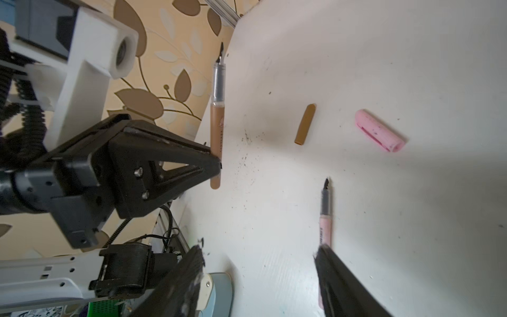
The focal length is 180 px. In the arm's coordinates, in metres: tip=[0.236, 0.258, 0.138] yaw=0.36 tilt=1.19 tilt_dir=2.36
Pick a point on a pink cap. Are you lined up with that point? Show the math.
Pink cap: pixel (391, 143)
Going straight down, the gripper lands at: (354, 259)
Offset right in the picture ≈ 0.064 m
Offset up in the picture ≈ 0.089 m
Picture right, in the arm's axes = (cos(yaw), sin(yaw)) = (cos(0.36), sin(0.36)) = (0.936, 0.352)
Picture up, in the arm's axes = (-sin(yaw), cos(yaw)) = (-0.352, 0.936)
Move = offset right * picture right + offset up * picture up = 0.064 * (0.936, 0.352) + 0.089 * (-0.352, 0.936) = (0.029, 0.106) m
New position = tip + move = (0.236, 0.258) + (0.029, 0.106) = (0.265, 0.364) m
Length of the move = sqrt(0.029^2 + 0.106^2) = 0.110 m
Lined up (within 0.02 m)? 0.110 >= 0.02, so no
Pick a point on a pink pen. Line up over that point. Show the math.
Pink pen: pixel (326, 220)
Going straight down, the gripper lands at: (354, 259)
Offset right in the picture ≈ -0.018 m
Offset up in the picture ≈ 0.035 m
Picture right, in the arm's axes = (cos(yaw), sin(yaw)) = (cos(0.36), sin(0.36)) = (0.936, 0.352)
Picture up, in the arm's axes = (-sin(yaw), cos(yaw)) = (-0.352, 0.936)
Move = offset right * picture right + offset up * picture up = -0.018 * (0.936, 0.352) + 0.035 * (-0.352, 0.936) = (-0.029, 0.026) m
New position = tip + move = (0.236, 0.258) + (-0.029, 0.026) = (0.207, 0.284) m
Length of the move = sqrt((-0.029)^2 + 0.026^2) = 0.039 m
Already lined up (within 0.02 m)? 0.039 >= 0.02, so no
